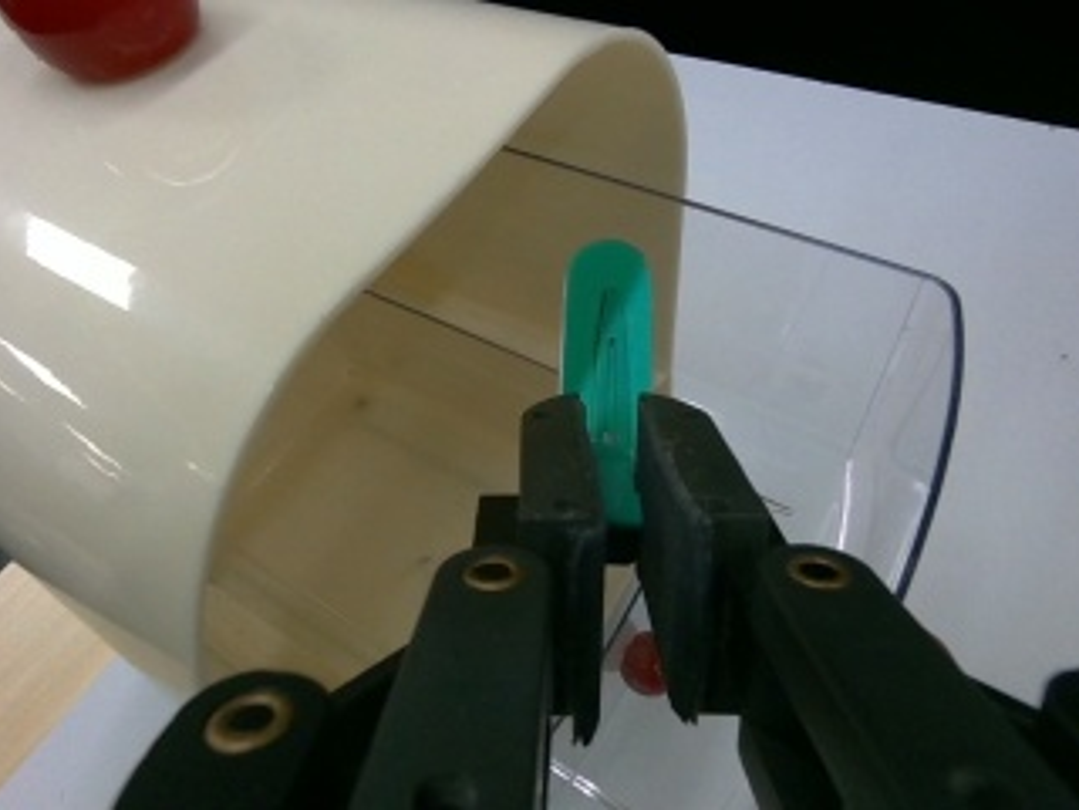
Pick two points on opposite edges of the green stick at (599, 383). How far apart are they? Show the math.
Physical span ≈ 1.4 cm
Opposite edges: (564, 383), (652, 383)
Span in pixels = 652 - 564 = 88 px
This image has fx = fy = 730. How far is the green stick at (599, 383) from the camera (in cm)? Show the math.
Depth = focal length · physical span / span in pixels = 730 · 1.4 / 88 = 11.6 cm
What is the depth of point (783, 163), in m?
0.399
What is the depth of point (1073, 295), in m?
0.326
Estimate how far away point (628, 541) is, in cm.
9.7
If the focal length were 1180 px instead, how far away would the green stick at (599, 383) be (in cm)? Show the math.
Depth = focal length · physical span / span in pixels = 1180 · 1.4 / 88 = 18.8 cm
